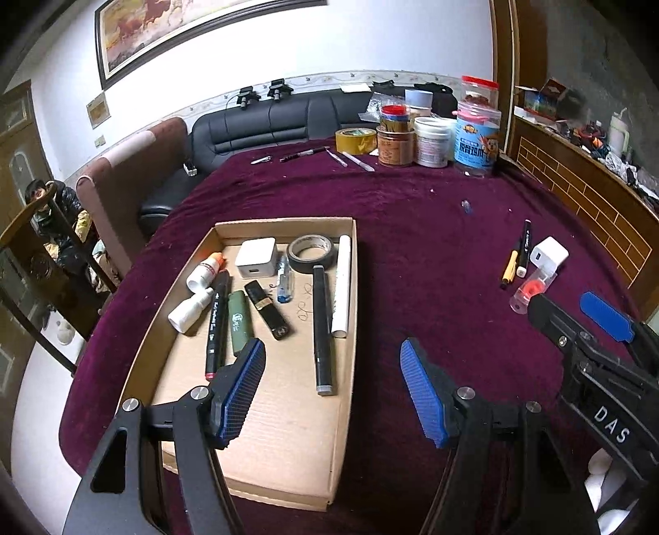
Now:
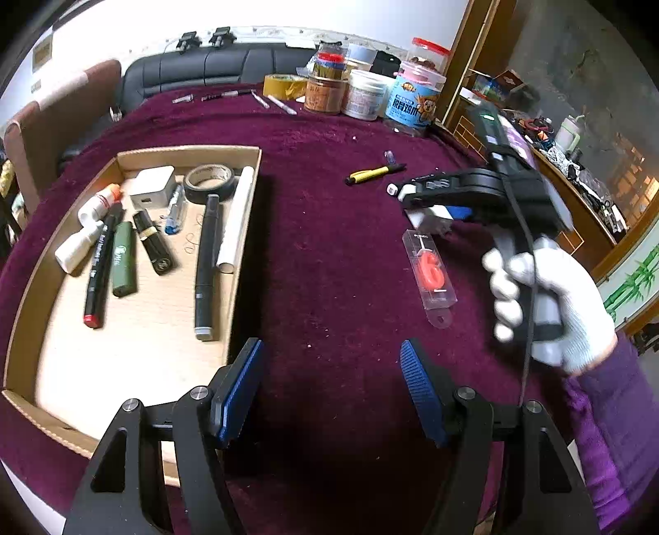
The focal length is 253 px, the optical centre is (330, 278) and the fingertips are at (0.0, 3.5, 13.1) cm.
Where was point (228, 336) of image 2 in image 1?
[350, 394]
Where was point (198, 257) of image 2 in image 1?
[314, 325]
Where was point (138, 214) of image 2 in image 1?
[249, 285]
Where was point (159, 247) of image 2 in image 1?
[276, 316]
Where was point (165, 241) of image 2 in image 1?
[280, 310]
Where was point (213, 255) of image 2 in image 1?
[328, 323]
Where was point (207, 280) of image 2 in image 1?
[325, 346]
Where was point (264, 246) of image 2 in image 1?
[370, 312]
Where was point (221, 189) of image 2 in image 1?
[325, 260]
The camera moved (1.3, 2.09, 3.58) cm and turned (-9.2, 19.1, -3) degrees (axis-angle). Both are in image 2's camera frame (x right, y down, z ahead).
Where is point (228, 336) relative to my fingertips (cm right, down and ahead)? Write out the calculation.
Same point in image 1: (350, 394)
Lens distortion: too large to triangulate
Estimated depth: about 12.6 cm
Right of the camera: about -5.5 cm
Down from the camera: about 3.2 cm
From the fingertips = (right, down, depth) - fingertips = (-5.5, 3.2, 12.6) - (0.0, 3.5, 13.1) = (-5.5, -0.3, -0.5) cm
Between the fingers? no
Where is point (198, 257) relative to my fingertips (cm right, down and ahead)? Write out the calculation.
Same point in image 1: (314, 325)
Lens distortion: too large to triangulate
Estimated depth: about 17.7 cm
Right of the camera: about -10.2 cm
Down from the camera: about -1.6 cm
From the fingertips = (right, down, depth) - fingertips = (-10.2, -1.6, 17.7) - (0.0, 3.5, 13.1) = (-10.2, -5.1, 4.6) cm
Between the fingers? no
